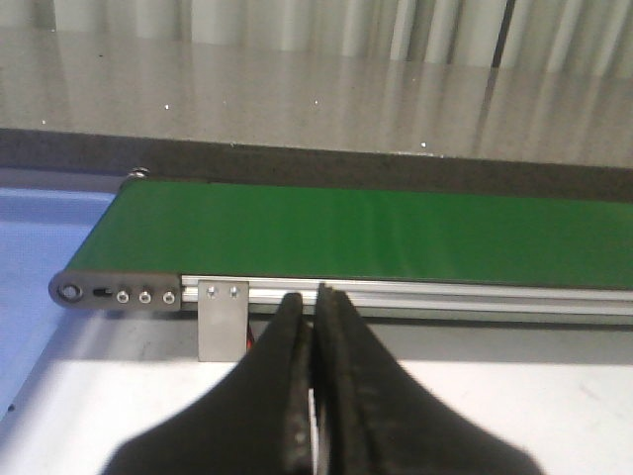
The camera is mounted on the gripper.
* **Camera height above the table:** 0.25 m
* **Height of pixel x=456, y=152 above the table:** 0.10 m
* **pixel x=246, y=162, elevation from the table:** 0.07 m
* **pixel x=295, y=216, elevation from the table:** 0.07 m
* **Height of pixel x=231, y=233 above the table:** 0.07 m
